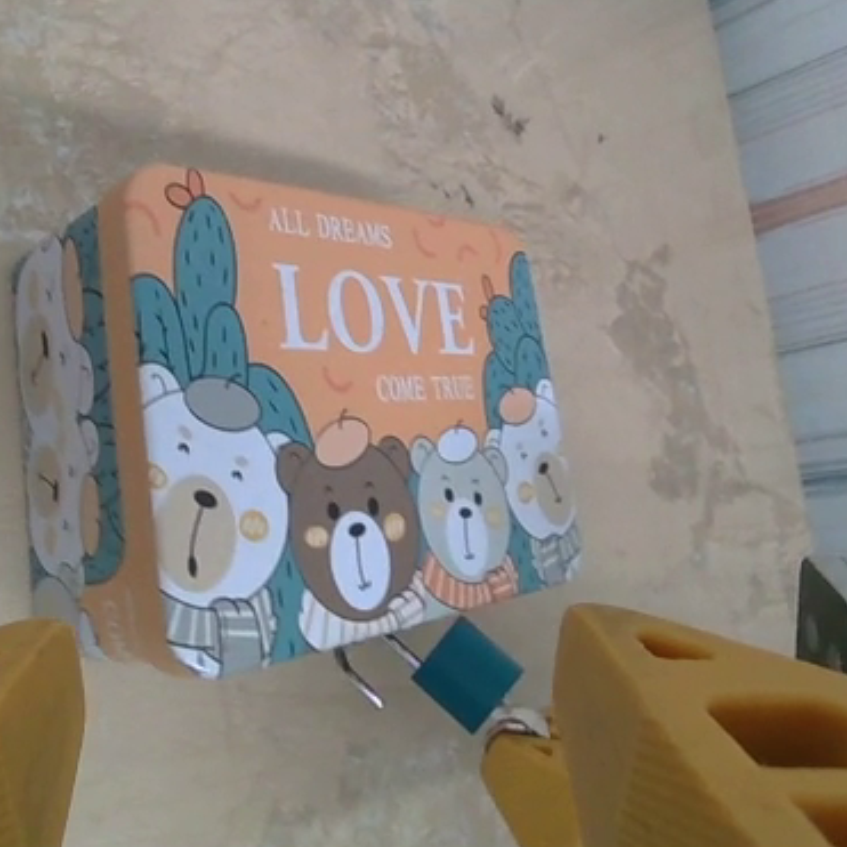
### Approach-axis distance from fingertips to the orange-and-teal printed box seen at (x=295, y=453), please. (Unit: centimetres)
13.0

### Give me the side offset to the orange-and-teal printed box, measured from the fingertips. (Unit: centimetres) Count right as positive.
-0.4

